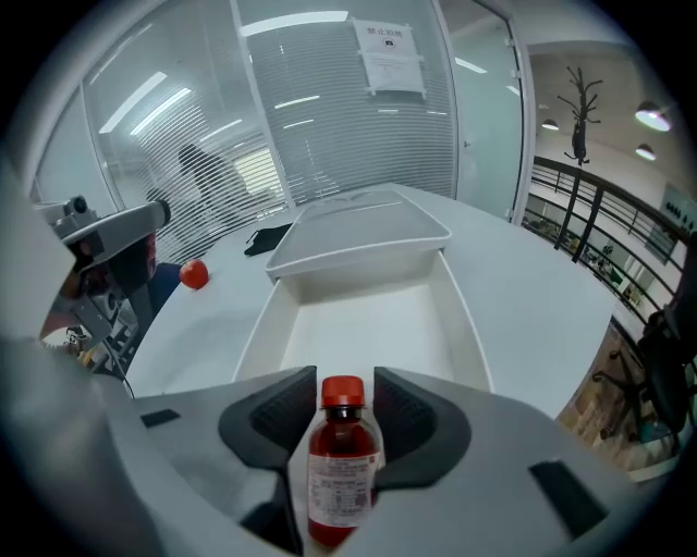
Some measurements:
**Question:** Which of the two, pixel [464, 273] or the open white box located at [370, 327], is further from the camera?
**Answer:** Pixel [464, 273].

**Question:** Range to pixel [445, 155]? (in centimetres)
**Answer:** 76 cm.

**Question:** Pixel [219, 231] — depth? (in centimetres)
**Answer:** 74 cm.

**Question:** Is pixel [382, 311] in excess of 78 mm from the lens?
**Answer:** Yes.

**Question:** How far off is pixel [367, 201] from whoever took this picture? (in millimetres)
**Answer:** 264 mm.

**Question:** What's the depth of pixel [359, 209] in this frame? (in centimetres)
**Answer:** 24 cm.

